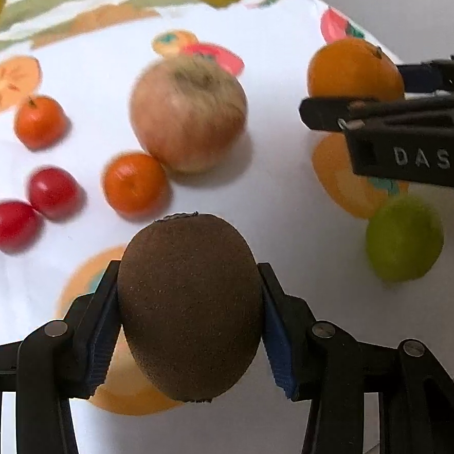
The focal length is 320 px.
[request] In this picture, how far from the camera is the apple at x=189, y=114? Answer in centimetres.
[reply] 15.6 centimetres
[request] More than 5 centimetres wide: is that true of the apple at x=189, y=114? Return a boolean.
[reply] True
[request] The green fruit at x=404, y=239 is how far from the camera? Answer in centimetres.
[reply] 14.2 centimetres
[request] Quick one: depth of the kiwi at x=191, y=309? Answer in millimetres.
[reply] 84 millimetres
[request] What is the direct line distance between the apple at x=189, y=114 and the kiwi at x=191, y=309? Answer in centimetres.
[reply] 10.1 centimetres
